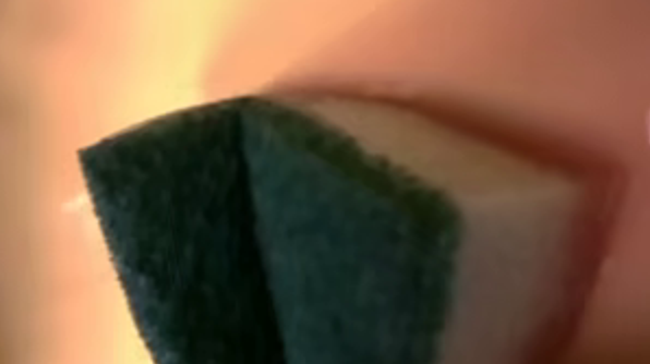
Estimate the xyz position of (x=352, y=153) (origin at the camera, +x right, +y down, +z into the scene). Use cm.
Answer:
(0.3, -0.3, 7.1)

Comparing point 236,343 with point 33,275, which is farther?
point 33,275

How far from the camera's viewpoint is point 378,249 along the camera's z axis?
0.219ft

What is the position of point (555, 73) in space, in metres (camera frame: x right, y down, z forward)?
(0.024, -0.011, 0.076)

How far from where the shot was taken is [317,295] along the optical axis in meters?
0.070

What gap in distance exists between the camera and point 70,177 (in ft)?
0.406

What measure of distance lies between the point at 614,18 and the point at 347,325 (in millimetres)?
40

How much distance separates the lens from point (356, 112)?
3.25 inches

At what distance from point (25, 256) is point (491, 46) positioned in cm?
9.7

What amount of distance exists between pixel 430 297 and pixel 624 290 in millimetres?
24

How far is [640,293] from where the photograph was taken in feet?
0.243

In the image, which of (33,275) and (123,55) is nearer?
(123,55)

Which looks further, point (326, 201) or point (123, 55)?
point (123, 55)

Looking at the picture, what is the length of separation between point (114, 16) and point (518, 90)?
6.4cm

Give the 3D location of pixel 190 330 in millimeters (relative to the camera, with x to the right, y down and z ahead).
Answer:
(-14, 16, 73)

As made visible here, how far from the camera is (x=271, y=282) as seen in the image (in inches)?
2.86

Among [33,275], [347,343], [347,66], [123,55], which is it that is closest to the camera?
[347,343]

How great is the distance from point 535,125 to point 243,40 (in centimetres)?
4.1

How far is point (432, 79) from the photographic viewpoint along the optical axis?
83mm

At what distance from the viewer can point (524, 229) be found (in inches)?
2.75

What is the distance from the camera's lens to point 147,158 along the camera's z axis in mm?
76

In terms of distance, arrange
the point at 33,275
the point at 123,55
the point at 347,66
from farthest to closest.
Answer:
the point at 33,275 → the point at 123,55 → the point at 347,66
